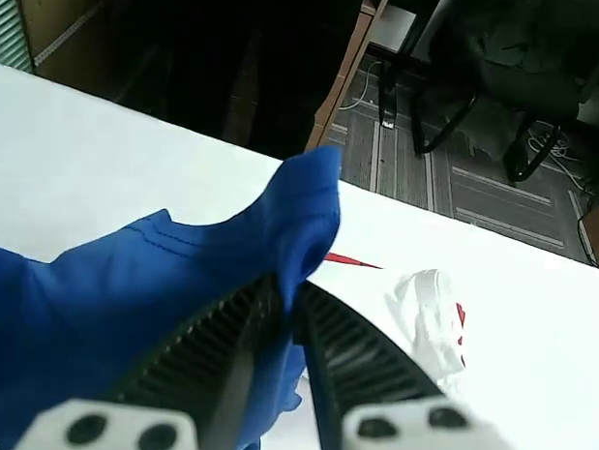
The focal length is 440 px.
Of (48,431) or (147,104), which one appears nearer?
(48,431)

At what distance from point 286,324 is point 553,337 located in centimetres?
46.3

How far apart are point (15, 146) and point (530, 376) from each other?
577 millimetres

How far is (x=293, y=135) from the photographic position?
1119mm

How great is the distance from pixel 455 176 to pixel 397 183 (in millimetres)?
291

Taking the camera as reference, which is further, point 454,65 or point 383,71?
point 383,71

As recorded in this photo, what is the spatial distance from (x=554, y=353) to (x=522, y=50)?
1.56m

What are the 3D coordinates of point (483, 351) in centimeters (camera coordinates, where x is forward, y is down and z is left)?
(44.9, 13.1, -19.0)

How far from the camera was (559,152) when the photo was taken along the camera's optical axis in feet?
6.83

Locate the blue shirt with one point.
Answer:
(134, 291)

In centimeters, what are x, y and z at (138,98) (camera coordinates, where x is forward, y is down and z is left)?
(154.6, -44.5, 56.3)

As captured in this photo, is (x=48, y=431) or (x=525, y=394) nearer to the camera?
(x=48, y=431)

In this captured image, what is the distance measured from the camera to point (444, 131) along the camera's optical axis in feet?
5.46

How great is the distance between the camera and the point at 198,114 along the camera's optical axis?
1.10 m

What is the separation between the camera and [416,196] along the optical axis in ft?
5.33

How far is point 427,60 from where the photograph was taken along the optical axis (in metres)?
1.98

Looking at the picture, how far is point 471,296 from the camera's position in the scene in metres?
0.49

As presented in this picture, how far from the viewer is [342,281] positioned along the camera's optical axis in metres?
0.41
